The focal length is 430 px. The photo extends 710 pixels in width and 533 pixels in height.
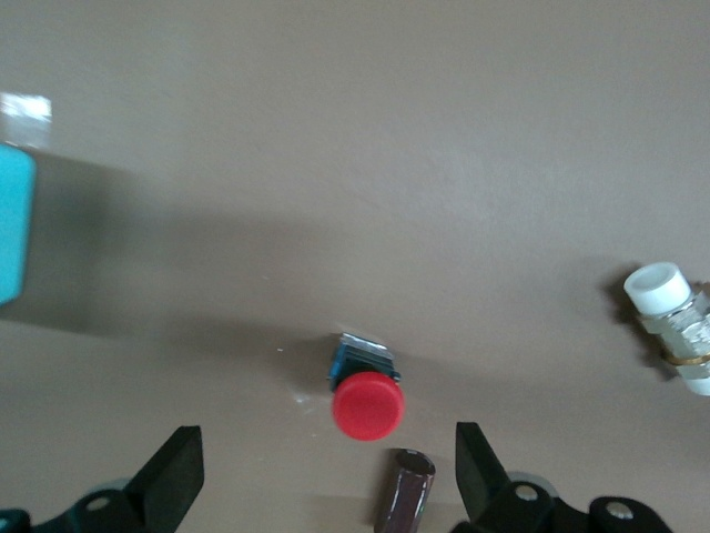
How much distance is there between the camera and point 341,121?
27.2cm

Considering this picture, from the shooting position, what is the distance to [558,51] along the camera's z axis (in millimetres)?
275

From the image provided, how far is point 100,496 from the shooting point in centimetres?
10.4

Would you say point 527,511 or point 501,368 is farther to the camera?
point 501,368

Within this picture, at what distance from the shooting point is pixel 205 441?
0.299 m

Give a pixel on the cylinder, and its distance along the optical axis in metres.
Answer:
(404, 505), 0.299 metres

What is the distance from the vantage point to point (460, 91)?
27.5cm

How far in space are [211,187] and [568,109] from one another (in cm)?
23.9

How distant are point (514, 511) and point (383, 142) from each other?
227mm

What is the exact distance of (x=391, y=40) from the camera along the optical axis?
267mm

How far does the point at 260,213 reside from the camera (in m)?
0.278

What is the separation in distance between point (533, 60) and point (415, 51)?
3.03 inches

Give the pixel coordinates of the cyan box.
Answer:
(10,222)

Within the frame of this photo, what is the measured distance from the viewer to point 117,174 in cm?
26.7

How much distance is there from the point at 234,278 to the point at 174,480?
168mm

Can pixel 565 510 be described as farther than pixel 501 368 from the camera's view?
No

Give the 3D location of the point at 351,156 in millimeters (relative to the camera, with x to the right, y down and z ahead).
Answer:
(-5, -74, 276)

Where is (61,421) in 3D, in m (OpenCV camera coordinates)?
(-0.201, 0.102, 0.289)

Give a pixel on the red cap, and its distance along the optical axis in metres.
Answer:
(366, 406), 0.222 metres
